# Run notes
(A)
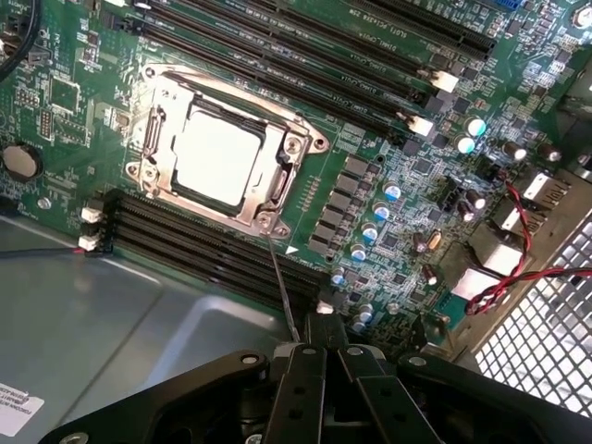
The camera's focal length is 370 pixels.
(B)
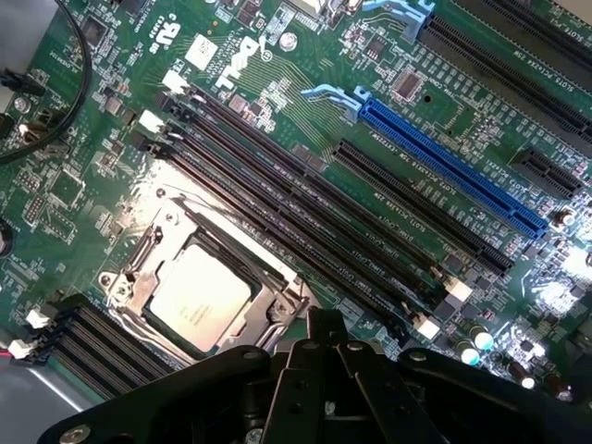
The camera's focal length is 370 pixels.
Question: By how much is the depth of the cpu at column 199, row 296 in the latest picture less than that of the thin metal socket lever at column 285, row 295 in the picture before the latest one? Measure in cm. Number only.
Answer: 5.2

